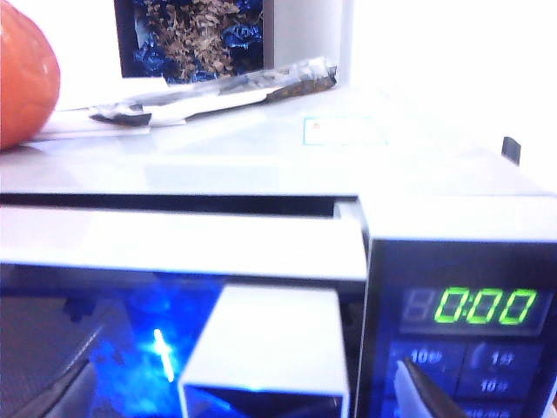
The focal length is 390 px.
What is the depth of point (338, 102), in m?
0.310
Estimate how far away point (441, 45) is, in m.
0.502
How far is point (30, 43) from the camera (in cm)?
17.8
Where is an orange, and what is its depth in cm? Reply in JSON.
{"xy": [30, 76], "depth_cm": 17.8}
